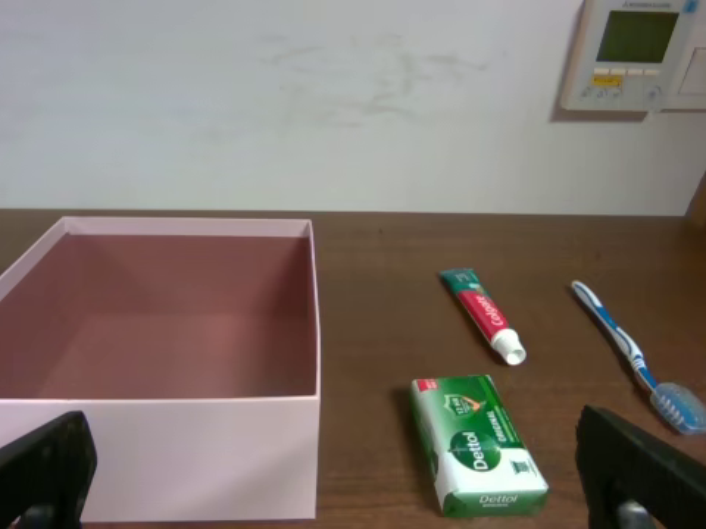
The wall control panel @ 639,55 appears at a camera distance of 58.6 cm.
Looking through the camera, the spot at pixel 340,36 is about 53.0 cm away.
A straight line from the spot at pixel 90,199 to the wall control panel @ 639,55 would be 69.7 cm long.
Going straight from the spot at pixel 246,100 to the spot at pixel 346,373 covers 35.5 cm.
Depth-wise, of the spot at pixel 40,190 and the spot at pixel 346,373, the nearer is the spot at pixel 346,373.
